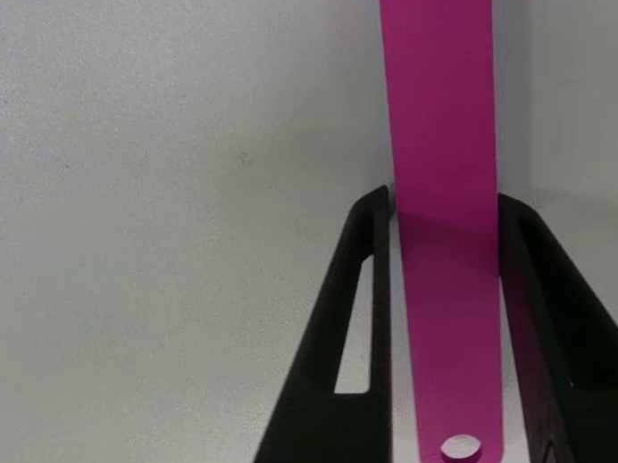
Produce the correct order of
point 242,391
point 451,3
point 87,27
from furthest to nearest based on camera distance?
1. point 242,391
2. point 87,27
3. point 451,3

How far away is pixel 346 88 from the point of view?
0.12 meters

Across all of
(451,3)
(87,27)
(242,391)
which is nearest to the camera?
(451,3)

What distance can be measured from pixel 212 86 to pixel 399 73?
0.04m

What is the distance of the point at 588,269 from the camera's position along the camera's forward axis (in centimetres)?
12.2

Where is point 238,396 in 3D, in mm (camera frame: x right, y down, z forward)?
(-16, 40, 143)

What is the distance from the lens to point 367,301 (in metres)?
0.13

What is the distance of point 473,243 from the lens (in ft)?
0.36

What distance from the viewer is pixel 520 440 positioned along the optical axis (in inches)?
5.41

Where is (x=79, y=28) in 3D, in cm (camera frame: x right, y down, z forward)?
(-4.4, -3.9, 12.0)

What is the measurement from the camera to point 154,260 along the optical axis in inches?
5.26

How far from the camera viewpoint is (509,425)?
0.14 m

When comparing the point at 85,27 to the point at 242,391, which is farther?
the point at 242,391

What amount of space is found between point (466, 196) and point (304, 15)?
4.7 cm

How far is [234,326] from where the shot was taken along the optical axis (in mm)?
137

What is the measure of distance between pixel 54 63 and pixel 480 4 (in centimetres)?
8.3

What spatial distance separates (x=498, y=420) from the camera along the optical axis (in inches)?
4.73

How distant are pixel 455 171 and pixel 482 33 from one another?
0.081ft

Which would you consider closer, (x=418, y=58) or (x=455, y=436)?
(x=418, y=58)

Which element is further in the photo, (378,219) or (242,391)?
(242,391)

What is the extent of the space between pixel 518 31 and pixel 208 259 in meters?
0.08

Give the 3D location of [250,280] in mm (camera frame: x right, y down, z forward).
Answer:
(-12, 11, 133)
